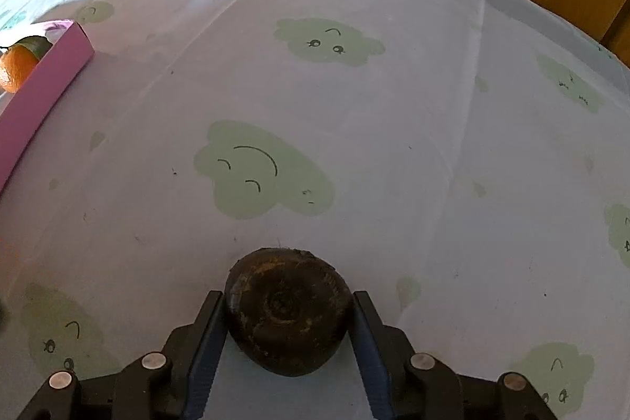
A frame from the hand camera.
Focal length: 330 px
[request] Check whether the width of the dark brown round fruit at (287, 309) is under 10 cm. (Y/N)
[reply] Y
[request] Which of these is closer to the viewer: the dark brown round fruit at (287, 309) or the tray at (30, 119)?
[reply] dark brown round fruit
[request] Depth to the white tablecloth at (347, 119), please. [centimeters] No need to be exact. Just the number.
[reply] 15
